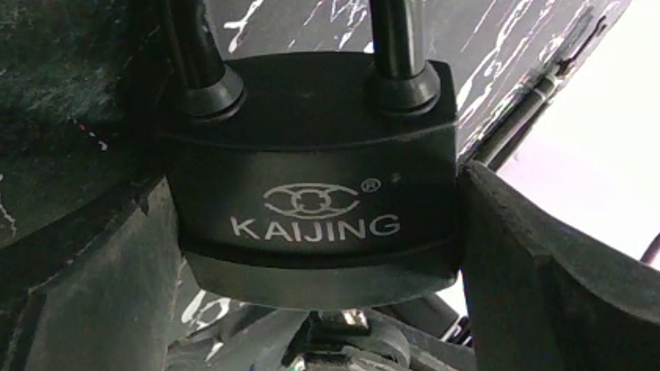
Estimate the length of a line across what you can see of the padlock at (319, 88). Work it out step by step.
Real size ≈ 5.1 cm
Edges: (165, 95), (452, 82)
Size in the image = √((452 - 165)² + (95 - 82)²) = 287 px
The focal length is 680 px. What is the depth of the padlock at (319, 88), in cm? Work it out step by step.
Depth = focal length × real size / size in the image = 680 × 5.1 / 287 = 12.1 cm
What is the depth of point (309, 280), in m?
0.128
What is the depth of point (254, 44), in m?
0.144
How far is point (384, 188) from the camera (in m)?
0.118
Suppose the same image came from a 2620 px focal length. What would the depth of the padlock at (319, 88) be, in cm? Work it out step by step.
Depth = focal length × real size / size in the image = 2620 × 5.1 / 287 = 46.6 cm
